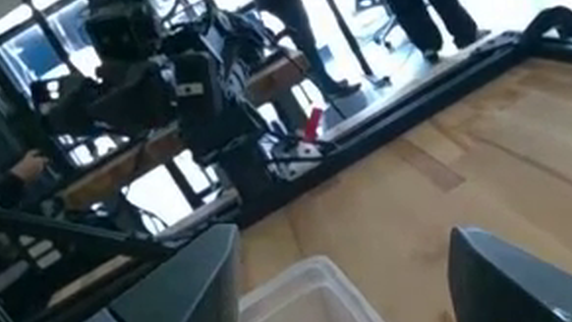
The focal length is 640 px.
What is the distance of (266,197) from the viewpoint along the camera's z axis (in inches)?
30.38

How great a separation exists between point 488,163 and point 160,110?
0.991 feet

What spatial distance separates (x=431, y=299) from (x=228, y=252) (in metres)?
0.376

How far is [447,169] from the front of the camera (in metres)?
0.613

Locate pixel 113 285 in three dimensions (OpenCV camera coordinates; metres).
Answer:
(-0.211, 0.152, 0.789)

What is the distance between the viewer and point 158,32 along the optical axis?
24.69 inches

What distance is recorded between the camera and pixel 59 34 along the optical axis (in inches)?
146.06

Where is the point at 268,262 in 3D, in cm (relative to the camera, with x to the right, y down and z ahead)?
(-1.7, 10.1, 64.7)

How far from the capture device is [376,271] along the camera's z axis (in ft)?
1.704

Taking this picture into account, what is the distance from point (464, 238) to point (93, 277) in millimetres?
820

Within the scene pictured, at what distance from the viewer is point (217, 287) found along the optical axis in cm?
8.4

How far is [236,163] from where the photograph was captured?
767mm

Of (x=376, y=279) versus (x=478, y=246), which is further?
(x=376, y=279)

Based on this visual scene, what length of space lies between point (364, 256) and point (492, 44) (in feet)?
1.309

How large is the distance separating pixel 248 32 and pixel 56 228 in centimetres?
38.9

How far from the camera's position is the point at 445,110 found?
2.473 ft

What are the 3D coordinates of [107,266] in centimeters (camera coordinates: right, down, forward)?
(-23.6, 13.8, 85.3)

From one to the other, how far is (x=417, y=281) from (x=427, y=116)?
334mm

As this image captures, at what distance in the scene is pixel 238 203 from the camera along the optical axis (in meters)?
0.787

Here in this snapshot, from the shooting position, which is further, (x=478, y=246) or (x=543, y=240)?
(x=543, y=240)
